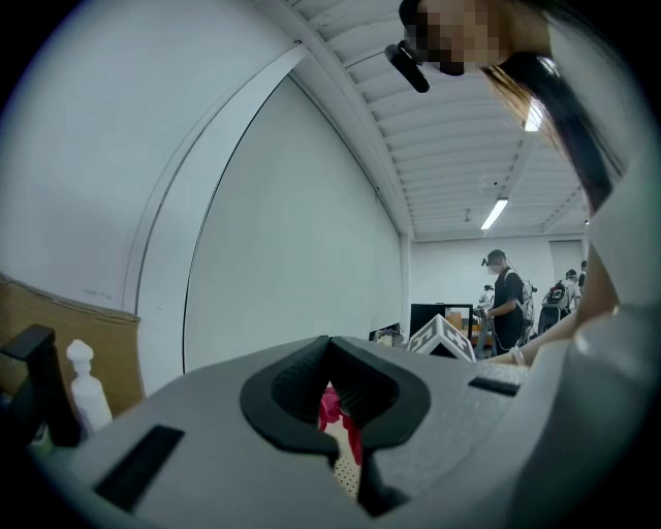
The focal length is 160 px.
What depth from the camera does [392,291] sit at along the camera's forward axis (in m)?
2.740

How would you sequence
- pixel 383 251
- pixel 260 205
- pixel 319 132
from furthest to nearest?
pixel 383 251 > pixel 319 132 > pixel 260 205

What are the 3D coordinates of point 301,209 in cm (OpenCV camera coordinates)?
(-16.5, -30.5, 86.9)

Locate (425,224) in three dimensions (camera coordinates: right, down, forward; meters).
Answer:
(2.535, -0.981, 3.689)

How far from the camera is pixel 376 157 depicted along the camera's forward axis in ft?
5.391

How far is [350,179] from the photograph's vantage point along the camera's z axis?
1492 mm

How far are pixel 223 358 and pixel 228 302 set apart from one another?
0.213m

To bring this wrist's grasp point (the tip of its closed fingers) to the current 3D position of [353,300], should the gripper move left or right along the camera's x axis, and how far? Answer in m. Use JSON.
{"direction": "right", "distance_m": 0.215}

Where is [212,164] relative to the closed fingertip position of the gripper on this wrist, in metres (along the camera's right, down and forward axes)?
(-0.292, -0.288, 0.177)

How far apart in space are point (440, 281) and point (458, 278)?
0.528 meters

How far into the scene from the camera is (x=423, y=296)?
373.6 cm

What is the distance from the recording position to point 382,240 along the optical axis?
2341 mm

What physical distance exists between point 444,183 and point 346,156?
1966 mm

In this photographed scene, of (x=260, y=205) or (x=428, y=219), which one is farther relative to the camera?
(x=428, y=219)

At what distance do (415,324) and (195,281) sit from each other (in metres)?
1.948

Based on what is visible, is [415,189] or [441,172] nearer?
[441,172]

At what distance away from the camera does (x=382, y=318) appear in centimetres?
213.3

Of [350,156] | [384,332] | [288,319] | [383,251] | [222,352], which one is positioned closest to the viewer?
[222,352]

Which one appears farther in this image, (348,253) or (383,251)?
(383,251)

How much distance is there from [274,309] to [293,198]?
59.3cm

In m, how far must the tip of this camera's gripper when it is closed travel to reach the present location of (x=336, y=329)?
1.124

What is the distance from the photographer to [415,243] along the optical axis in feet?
13.786

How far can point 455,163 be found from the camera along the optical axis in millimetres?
1704

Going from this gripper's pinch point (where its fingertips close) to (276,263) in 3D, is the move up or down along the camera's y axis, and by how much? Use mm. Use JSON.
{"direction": "up", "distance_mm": 42}

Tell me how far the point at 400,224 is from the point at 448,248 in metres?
1.921

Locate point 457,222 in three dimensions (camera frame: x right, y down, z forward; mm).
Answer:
(3290, -1007, 3289)

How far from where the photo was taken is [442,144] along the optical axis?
1474 millimetres
